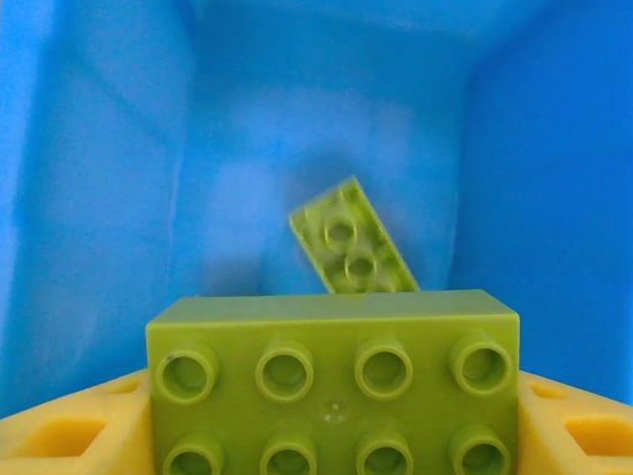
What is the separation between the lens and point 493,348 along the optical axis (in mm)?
71

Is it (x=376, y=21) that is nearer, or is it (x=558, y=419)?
(x=558, y=419)

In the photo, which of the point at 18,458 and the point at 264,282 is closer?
the point at 18,458

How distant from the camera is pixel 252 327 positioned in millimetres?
74

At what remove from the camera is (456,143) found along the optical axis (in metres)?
0.206

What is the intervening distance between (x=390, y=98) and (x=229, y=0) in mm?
84

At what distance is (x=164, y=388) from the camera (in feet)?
0.240

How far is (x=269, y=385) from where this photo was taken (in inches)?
2.90

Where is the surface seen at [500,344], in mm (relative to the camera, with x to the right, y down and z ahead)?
(30, 18, 73)

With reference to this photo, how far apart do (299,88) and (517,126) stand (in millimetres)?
93

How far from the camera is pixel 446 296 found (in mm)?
85

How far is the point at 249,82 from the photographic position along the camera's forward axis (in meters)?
0.198

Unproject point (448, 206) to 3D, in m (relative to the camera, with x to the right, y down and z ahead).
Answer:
(0.061, -0.015, 0.205)

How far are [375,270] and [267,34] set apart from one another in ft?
0.377

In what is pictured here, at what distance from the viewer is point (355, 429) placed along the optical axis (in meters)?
0.075

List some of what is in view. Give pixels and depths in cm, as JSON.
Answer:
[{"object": "lime green two-by-four brick", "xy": [334, 404], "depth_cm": 7.5}]

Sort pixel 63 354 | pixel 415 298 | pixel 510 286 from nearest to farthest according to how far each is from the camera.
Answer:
1. pixel 415 298
2. pixel 63 354
3. pixel 510 286

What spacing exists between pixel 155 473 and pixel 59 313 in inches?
1.94
